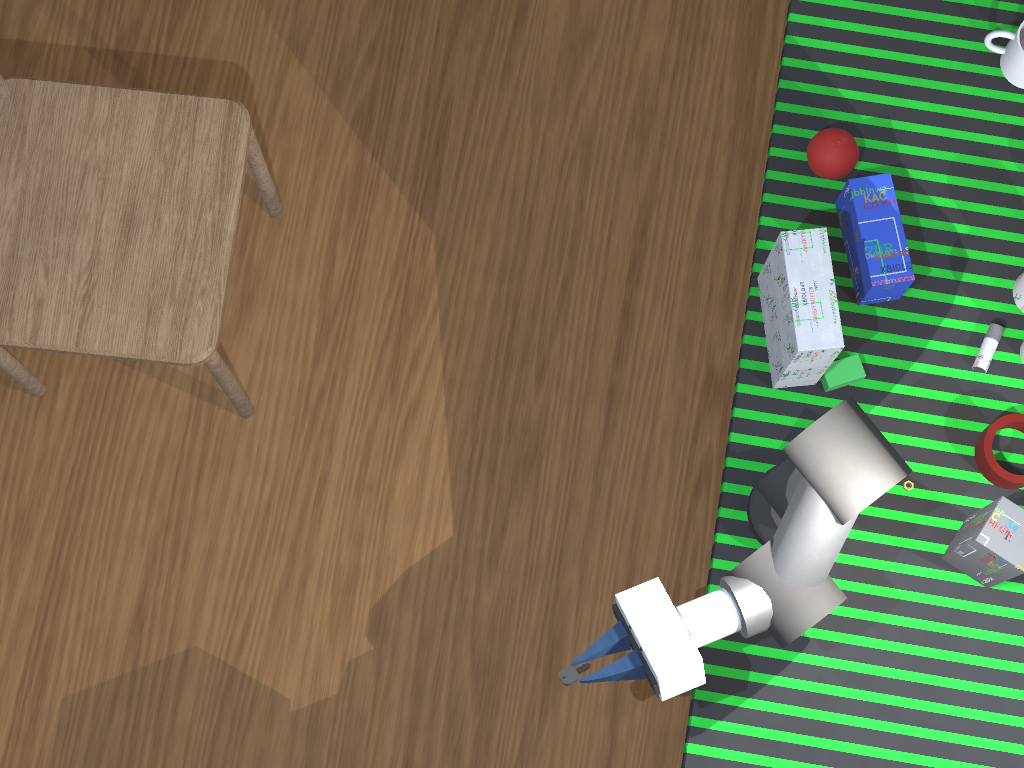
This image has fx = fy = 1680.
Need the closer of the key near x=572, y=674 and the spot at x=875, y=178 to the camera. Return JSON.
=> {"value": "key near x=572, y=674"}
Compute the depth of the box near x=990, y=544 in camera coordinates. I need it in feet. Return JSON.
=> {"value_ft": 7.1}
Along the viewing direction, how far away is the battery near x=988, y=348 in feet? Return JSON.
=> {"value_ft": 7.8}
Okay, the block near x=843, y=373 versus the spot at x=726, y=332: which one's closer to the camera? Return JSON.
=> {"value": "block near x=843, y=373"}
